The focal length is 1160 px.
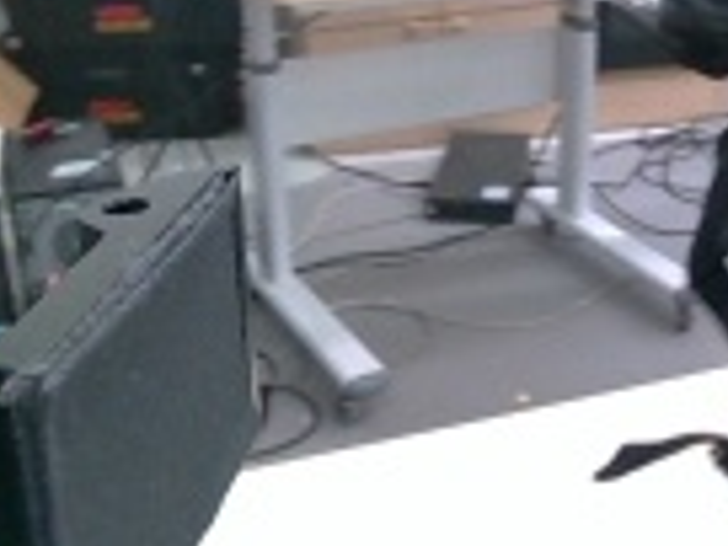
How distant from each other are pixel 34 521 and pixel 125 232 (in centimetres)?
2.6

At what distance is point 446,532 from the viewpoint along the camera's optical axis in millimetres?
439

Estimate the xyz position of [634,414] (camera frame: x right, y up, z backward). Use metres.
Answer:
(0.120, -0.063, -0.507)

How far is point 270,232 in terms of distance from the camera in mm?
1880

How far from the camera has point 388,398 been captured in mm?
1711

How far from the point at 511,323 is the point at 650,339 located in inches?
9.01

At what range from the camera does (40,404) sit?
0.236 ft

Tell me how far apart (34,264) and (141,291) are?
5.237 feet

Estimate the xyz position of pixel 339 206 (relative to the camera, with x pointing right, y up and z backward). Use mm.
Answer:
(-40, 138, -2380)

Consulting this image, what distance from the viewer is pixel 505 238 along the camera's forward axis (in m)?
2.21

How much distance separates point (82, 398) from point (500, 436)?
16.90 inches

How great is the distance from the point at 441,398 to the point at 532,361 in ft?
0.57

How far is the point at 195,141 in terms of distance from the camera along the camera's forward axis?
9.061 ft

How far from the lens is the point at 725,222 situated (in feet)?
0.89

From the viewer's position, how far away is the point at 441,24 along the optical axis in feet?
8.00

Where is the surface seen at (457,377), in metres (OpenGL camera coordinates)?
(0.146, -0.155, -1.759)

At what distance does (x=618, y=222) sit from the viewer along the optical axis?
223.6 centimetres
